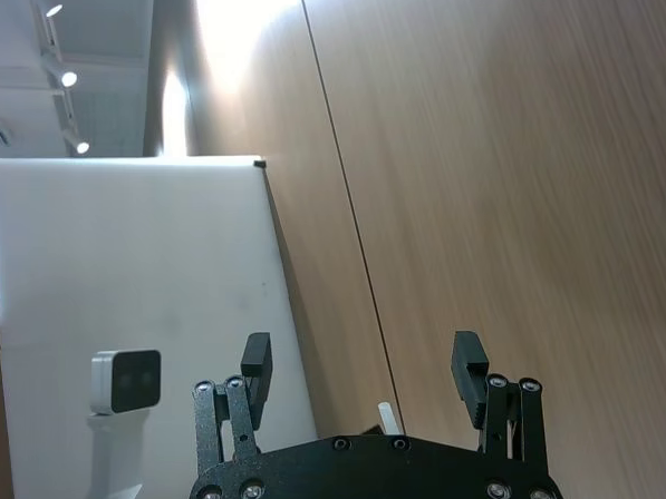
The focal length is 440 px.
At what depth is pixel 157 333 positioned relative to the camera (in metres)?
0.744

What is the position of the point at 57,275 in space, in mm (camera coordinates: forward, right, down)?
(706, -448, 43)

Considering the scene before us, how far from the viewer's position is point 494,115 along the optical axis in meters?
0.374

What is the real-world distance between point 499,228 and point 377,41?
0.868 feet

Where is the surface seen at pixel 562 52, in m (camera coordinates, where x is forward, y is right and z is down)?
(0.314, 0.165, -0.141)

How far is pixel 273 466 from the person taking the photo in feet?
0.397

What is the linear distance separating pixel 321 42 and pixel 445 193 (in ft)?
1.037

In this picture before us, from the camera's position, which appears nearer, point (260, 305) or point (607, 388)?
point (607, 388)

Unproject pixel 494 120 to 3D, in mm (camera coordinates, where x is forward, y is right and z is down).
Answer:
(375, 138, -110)

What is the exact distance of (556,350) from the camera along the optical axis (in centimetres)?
36.3

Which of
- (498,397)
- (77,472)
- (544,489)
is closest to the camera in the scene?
(544,489)

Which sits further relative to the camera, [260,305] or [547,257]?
[260,305]

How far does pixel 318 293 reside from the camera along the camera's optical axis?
2.461 feet

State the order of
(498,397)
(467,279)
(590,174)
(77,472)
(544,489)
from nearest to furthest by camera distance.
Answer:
1. (544,489)
2. (498,397)
3. (590,174)
4. (467,279)
5. (77,472)

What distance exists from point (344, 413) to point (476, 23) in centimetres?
60.4

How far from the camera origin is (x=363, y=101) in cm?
54.3

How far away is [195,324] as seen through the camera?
766 millimetres

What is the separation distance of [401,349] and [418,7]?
39.0 centimetres

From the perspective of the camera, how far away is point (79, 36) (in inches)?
108.51

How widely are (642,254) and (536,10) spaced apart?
194mm

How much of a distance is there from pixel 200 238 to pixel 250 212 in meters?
0.110

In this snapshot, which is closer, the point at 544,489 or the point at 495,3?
the point at 544,489

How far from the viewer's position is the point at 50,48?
275.2 cm
